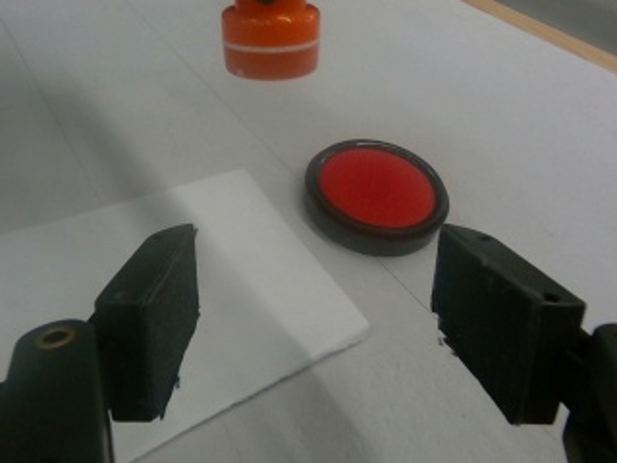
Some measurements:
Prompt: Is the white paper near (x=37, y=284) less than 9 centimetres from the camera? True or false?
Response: False

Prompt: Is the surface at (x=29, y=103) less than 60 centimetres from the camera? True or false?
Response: True

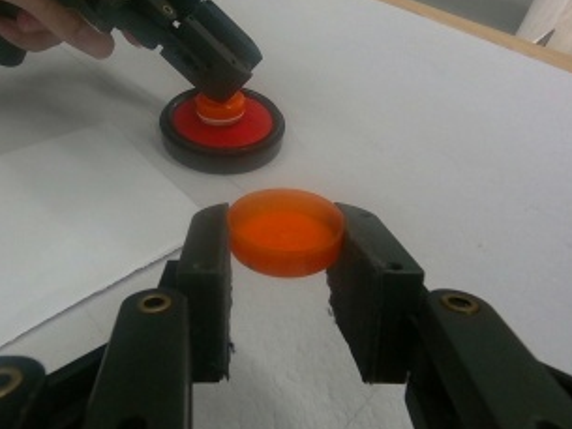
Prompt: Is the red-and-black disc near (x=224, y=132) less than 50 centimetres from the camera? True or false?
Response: True

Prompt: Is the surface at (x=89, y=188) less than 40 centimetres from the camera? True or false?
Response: True

